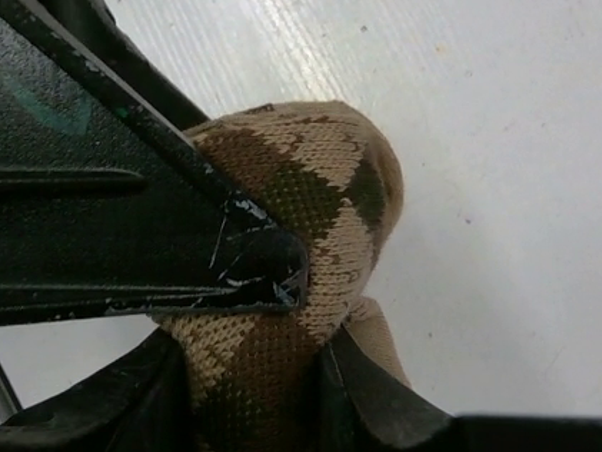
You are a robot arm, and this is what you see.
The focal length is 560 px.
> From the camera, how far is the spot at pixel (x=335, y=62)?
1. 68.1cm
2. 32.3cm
2
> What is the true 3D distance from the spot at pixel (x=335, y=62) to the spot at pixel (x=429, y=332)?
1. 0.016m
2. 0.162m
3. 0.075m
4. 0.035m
2
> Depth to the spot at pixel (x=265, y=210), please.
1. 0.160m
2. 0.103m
2
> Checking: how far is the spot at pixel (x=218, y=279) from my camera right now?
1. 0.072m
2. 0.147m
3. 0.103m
3
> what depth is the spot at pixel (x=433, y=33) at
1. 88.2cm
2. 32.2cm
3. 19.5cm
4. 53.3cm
2
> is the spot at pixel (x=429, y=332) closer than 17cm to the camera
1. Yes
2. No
2
